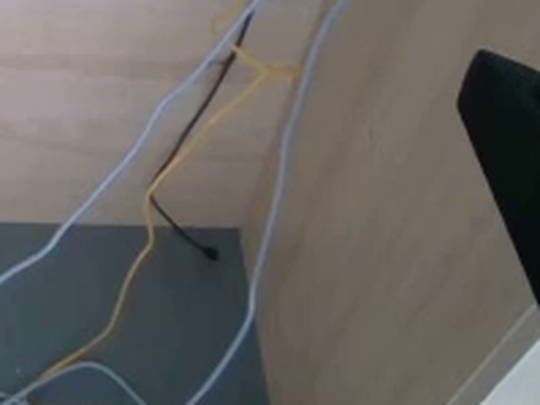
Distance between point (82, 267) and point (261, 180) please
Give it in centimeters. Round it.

roughly 27 centimeters

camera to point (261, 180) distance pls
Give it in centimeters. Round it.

roughly 123 centimeters

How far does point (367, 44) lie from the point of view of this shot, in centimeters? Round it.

roughly 92 centimeters

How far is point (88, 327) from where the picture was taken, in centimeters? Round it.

roughly 117 centimeters

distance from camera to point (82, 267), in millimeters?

roughly 1214 millimeters

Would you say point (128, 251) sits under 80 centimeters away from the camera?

no

